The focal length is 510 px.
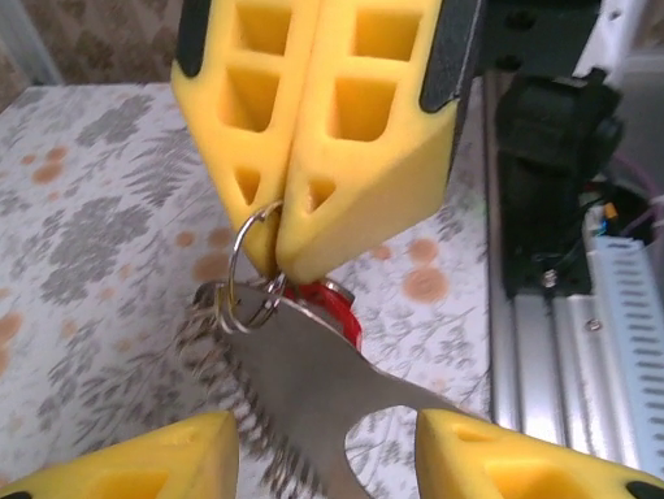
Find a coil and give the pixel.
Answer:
[237, 377]

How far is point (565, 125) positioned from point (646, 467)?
0.236 metres

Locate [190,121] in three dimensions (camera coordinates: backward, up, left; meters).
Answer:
(-0.088, 0.023, 0.025)

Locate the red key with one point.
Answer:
(332,306)

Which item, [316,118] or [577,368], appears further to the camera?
[577,368]

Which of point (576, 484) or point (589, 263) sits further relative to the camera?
point (589, 263)

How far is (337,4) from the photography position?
0.272 feet

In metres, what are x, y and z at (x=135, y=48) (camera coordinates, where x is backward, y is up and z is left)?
(-0.793, 0.321, 0.314)

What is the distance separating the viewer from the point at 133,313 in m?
0.463

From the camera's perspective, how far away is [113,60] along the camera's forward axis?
81.8 cm

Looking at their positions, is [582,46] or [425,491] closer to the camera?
[425,491]

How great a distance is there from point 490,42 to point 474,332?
0.315 meters

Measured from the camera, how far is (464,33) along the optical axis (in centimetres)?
7.9

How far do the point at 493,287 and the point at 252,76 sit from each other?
1.274 feet

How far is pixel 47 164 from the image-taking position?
64.5 centimetres

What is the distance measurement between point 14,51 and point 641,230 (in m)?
0.923

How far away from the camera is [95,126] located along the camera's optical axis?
0.694m

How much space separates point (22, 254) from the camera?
1.752ft

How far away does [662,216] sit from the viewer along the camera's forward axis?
0.458 meters

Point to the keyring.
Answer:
[312, 409]
